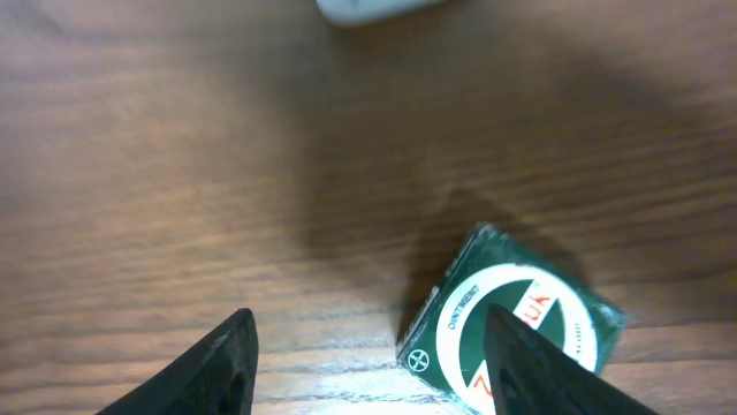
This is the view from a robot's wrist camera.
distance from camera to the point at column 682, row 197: 6 inches
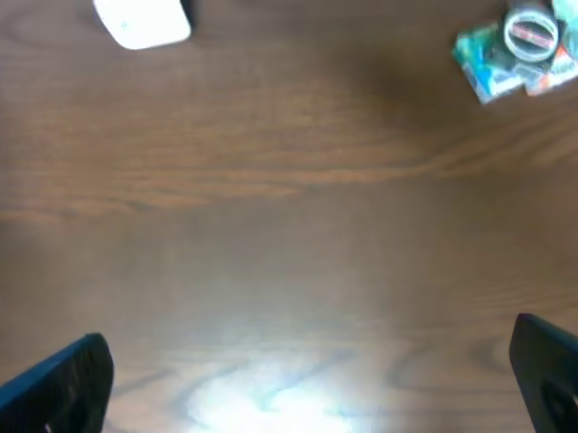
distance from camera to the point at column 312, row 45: 18 inches
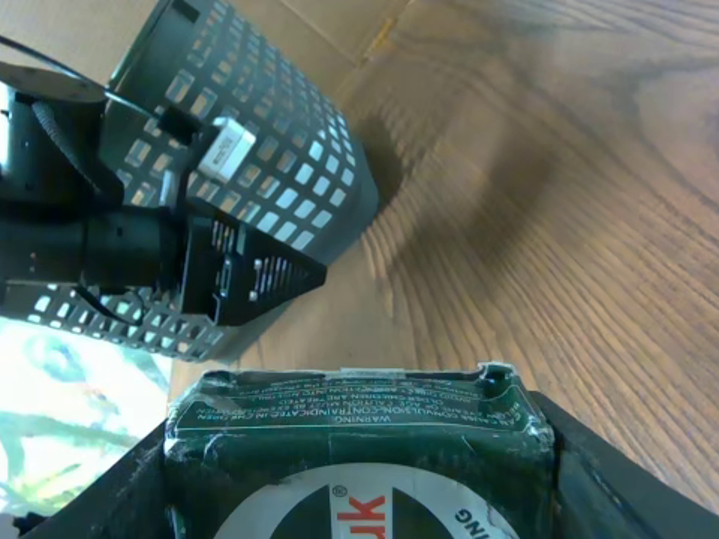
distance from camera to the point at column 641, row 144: 12 inches
